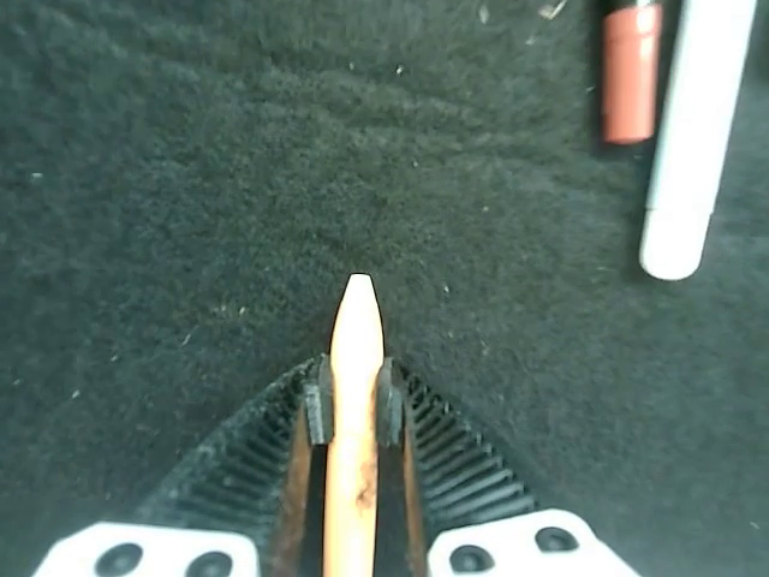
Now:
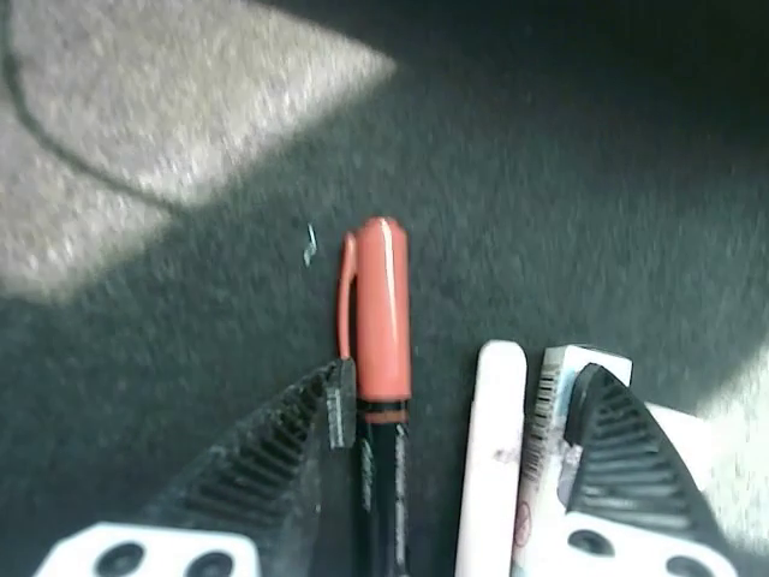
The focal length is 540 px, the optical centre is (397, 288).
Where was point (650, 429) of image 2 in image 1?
on the gripper
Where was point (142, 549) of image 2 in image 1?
on the gripper
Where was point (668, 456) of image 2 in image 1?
on the gripper
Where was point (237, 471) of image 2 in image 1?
on the gripper
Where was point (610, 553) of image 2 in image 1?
on the gripper
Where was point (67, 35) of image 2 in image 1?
out of view
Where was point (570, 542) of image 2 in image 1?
on the gripper
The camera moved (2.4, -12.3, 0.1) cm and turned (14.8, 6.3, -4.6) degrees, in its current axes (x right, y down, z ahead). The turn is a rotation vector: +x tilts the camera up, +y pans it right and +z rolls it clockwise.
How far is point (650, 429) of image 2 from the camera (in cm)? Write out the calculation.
Match in image 1: it moves with the camera, so can't triangulate
Depth by eye ≈ 10.0 cm
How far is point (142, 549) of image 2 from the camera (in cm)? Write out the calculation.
Match in image 1: it moves with the camera, so can't triangulate
Depth by eye ≈ 7.3 cm
